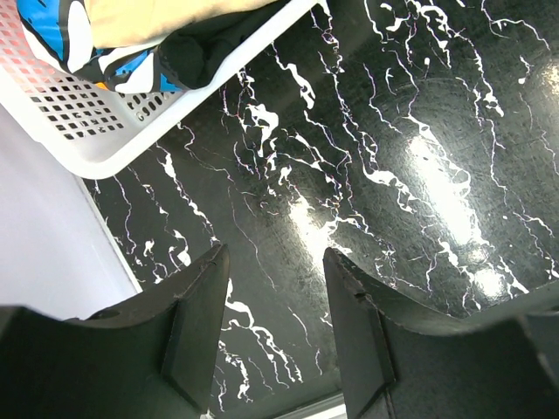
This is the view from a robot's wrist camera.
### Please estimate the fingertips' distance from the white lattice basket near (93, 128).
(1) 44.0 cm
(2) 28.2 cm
(2) 28.2 cm

